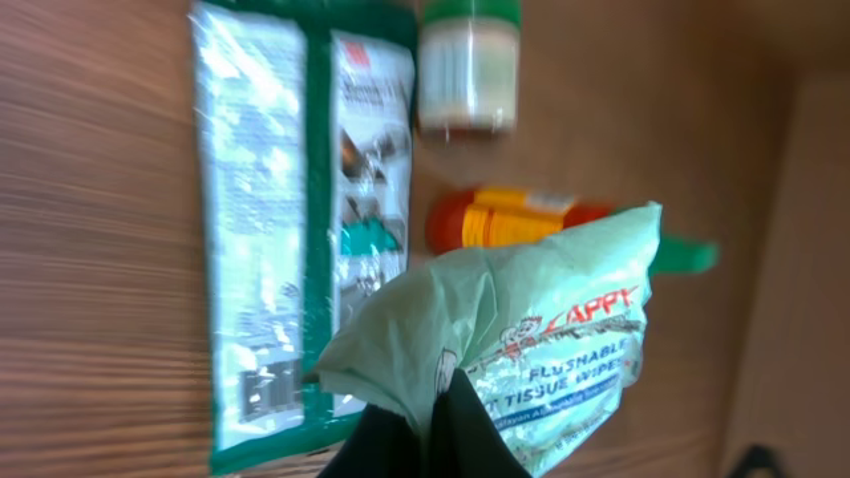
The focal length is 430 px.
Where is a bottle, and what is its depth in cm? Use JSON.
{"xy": [470, 27], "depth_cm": 25.3}
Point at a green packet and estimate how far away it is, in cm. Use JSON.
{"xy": [306, 67], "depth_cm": 24.4}
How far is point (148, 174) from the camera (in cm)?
21.8
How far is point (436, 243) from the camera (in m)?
0.316
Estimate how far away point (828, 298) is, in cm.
66.0
